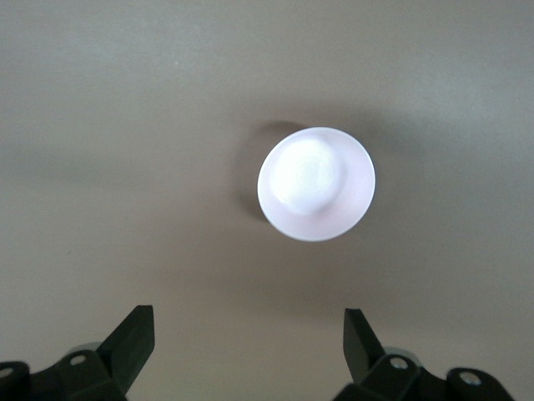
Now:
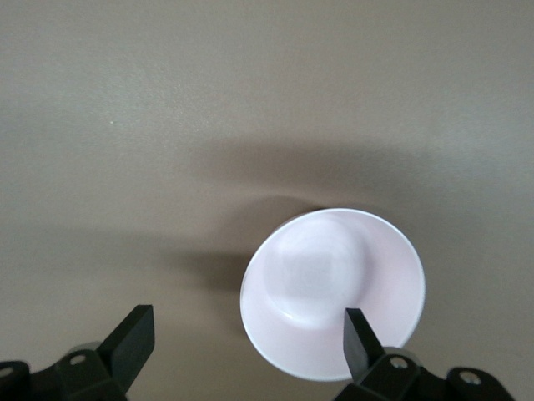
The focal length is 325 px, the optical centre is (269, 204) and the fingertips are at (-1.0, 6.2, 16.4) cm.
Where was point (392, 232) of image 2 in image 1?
[359, 149]
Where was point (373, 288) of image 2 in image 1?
[344, 190]
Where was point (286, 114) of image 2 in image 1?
[295, 64]
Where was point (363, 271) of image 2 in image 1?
[339, 178]
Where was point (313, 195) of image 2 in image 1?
[308, 121]
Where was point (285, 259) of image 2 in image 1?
[288, 164]
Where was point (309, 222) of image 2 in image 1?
[306, 139]
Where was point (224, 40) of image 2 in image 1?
[256, 7]
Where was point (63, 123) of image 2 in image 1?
[144, 61]
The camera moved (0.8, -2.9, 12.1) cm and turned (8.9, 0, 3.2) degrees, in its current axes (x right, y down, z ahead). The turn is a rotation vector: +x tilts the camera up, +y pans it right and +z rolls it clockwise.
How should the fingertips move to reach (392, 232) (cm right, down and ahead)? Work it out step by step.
Match in image 1: (359, 149)
Lens distortion: small
Corrected for the turn = (359, 149) rotated by (-8.9, 0, -3.2) degrees = (356, 195)
Parallax in y = 195 − 232 = -37 px
Pixels from centre = 195 − 204 = -9 px
Depth = (focal length × move down − pixels from centre × move ahead) ÷ parallax = (325 × (-2.9) − (-9) × 12.1) ÷ (-37) = (-942.5 − (-108.9)) ÷ (-37) = -833.6 ÷ (-37) = 22.5 cm
Right of the camera = (x − centre x) × depth ÷ focal length = (392 − 269) × 22.5 ÷ 325 = 8.5 cm
Down from the camera = (y − centre y) × depth ÷ focal length = (232 − 204) × 22.5 ÷ 325 = 1.9 cm
From the fingertips = (right, down, depth) − fingertips = (8.5, 1.9, 22.5) − (-1.0, 6.2, 16.4) = (9.5, -4.3, 6.1) cm
Between the fingers? no
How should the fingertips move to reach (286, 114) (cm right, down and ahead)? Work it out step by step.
Match in image 1: (295, 64)
Lens distortion: small
Corrected for the turn = (295, 64) rotated by (-8.9, 0, -3.2) degrees = (288, 119)
Parallax in y = 119 − 114 = 5 px, too small to triangulate
Estimated depth ≈ 22.5 cm
Right of the camera = (x − centre x) × depth ÷ focal length = (286 − 269) × 22.5 ÷ 325 = 1.2 cm
Down from the camera = (y − centre y) × depth ÷ focal length = (114 − 204) × 22.5 ÷ 325 = -6.2 cm
From the fingertips = (right, down, depth) − fingertips = (1.2, -6.2, 22.5) − (-1.0, 6.2, 16.4) = (2.2, -12.4, 6.1) cm
Between the fingers? no
